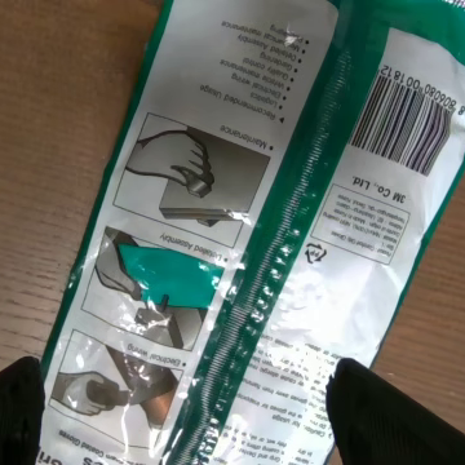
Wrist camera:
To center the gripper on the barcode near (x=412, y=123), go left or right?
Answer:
Right.
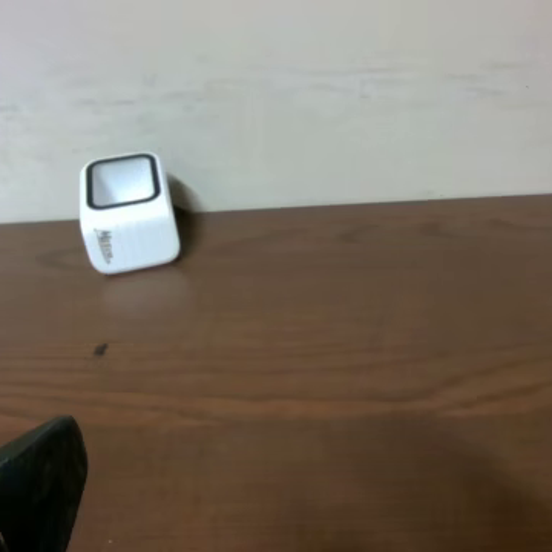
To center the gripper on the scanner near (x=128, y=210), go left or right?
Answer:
Left.
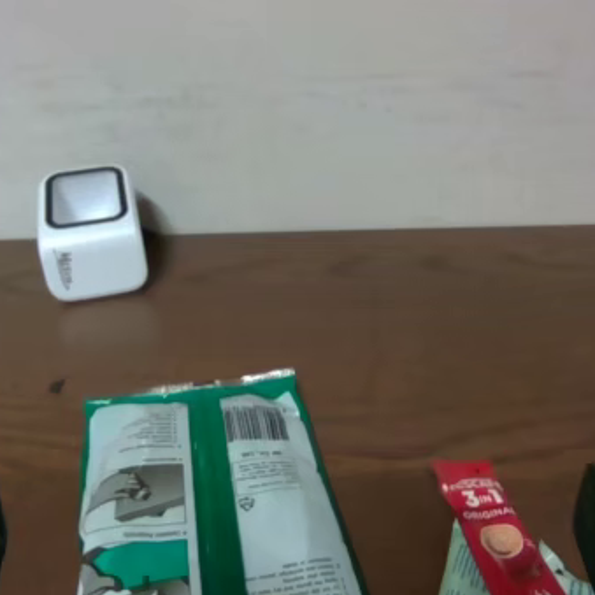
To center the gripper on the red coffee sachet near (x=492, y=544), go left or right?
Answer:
Right.
